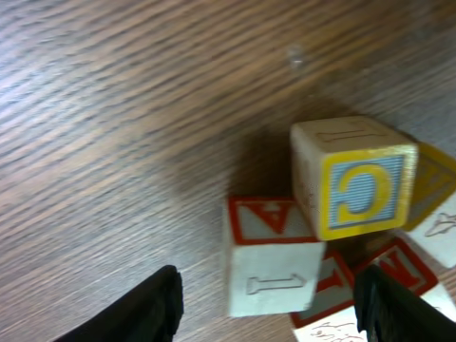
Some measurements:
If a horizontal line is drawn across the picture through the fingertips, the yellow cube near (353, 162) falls above it.
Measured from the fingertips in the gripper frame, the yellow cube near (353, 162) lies 0.023 m to the right, 0.037 m up and 0.006 m forward.
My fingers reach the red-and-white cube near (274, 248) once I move 0.001 m to the right, 0.011 m up and 0.002 m forward.
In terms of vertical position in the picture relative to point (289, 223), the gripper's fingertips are further down.
